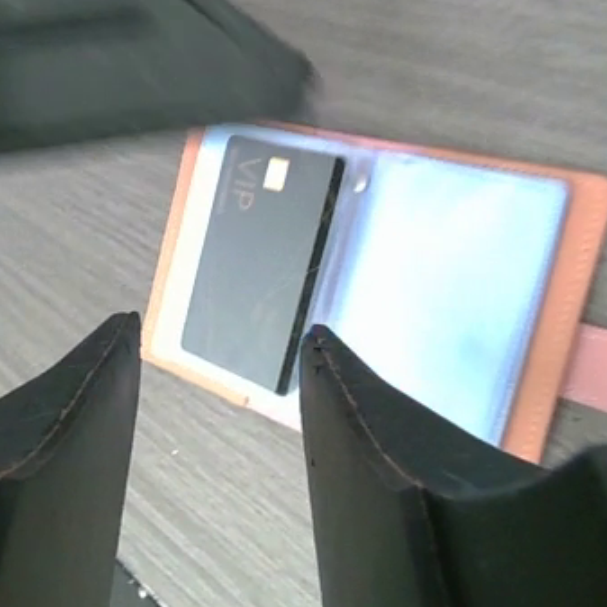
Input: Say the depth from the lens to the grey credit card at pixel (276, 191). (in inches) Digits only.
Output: 10.0
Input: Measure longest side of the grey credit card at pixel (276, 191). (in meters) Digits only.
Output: 0.084
